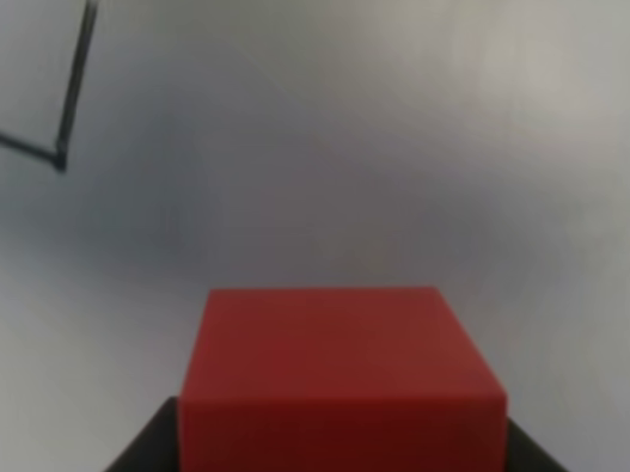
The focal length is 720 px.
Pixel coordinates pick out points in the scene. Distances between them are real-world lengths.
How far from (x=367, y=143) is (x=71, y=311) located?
0.303 ft

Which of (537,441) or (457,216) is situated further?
(537,441)

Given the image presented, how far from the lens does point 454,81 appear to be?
6.78 inches

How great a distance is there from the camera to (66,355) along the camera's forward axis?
20.2 centimetres

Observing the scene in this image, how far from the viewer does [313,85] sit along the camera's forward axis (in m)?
0.174

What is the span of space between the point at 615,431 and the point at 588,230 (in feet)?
0.195

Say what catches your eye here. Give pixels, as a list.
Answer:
- red cube [341, 398]

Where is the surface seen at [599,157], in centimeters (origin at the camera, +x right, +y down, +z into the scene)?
(6.8, -1.9, 17.6)

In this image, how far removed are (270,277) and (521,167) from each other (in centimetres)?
6.9

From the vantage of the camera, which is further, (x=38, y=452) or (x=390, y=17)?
(x=38, y=452)

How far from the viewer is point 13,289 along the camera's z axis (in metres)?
0.196

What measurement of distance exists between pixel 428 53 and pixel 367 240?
4.8cm

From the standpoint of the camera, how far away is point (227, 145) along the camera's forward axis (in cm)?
18.0

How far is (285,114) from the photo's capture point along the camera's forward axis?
17.7cm

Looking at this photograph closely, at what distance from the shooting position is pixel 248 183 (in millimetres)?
183

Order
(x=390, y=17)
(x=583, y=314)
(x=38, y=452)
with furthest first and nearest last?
1. (x=38, y=452)
2. (x=583, y=314)
3. (x=390, y=17)

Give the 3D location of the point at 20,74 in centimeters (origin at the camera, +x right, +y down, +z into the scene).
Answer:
(-7.1, -3.9, 17.7)

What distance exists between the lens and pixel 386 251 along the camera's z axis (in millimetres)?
187
